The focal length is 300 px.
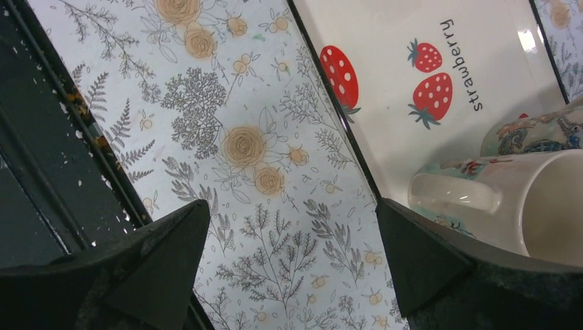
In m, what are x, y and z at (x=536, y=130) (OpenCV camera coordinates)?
(0.229, -0.036, 0.278)

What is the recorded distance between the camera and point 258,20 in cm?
29.1

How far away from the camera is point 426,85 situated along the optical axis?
0.325 m

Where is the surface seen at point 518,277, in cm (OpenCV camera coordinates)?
(4.2, 2.1, 5.6)

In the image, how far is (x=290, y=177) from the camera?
11.91 inches

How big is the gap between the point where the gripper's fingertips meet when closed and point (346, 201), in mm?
176

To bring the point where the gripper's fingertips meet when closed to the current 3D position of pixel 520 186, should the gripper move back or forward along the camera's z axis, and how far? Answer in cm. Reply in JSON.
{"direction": "forward", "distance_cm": 4.3}

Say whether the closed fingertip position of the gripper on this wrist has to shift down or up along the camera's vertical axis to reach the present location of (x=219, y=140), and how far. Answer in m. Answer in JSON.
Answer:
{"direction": "up", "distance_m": 0.045}

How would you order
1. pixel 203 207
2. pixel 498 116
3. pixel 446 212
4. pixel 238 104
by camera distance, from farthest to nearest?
pixel 498 116 > pixel 238 104 > pixel 446 212 > pixel 203 207

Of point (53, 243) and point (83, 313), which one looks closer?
point (83, 313)

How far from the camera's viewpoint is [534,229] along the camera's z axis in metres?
0.250

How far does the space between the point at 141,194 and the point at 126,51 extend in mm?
132

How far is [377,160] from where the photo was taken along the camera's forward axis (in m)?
0.317

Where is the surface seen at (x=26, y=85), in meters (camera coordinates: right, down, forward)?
(-0.231, -0.071, 0.253)

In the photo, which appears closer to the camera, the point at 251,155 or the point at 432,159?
the point at 251,155

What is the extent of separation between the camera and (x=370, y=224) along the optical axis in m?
0.321

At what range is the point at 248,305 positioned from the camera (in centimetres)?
29.9

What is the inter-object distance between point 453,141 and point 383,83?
106mm

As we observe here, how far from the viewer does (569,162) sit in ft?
0.679

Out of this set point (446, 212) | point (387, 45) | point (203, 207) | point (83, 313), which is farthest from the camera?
point (387, 45)

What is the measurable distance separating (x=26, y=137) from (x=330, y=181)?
10.95 inches

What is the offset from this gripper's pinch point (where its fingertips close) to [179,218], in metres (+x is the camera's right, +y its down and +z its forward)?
(-0.043, 0.001, -0.037)

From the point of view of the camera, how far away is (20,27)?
9.92 inches

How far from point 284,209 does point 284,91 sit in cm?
11.8

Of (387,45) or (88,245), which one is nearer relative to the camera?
(88,245)

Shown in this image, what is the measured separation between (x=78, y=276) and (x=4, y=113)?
11.27 inches

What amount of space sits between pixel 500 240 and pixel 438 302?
154 mm
